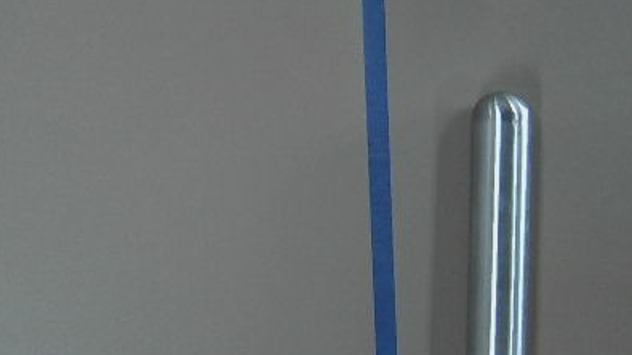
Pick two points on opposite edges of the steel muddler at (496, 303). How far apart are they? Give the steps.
Physical size ≈ 2.9 cm
Opposite edges: (468, 303), (531, 305)
Apparent size = √((531 - 468)² + (305 - 303)²) = 63 px
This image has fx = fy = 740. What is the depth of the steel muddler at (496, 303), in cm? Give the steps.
Distance from the camera = focal length × physical size / apparent size = 740 × 2.9 / 63 = 34.1 cm
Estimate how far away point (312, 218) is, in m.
0.34
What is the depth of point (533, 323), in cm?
34.5
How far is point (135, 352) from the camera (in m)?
0.35
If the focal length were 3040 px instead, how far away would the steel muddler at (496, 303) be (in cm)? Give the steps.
Distance from the camera = focal length × physical size / apparent size = 3040 × 2.9 / 63 = 139.9 cm
